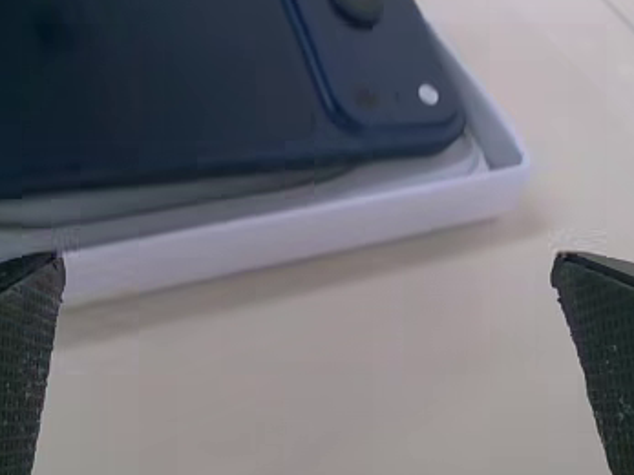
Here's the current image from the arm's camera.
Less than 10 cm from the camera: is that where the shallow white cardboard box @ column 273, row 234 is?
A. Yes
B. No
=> B
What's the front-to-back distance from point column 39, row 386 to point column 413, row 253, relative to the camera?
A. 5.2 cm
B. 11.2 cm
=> B
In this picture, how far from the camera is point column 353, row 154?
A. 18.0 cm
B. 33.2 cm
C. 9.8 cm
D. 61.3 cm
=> A
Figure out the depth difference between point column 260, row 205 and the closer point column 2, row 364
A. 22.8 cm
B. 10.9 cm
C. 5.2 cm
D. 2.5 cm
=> B
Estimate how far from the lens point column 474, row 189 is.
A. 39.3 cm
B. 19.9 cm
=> B
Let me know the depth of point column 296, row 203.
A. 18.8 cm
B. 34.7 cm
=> A
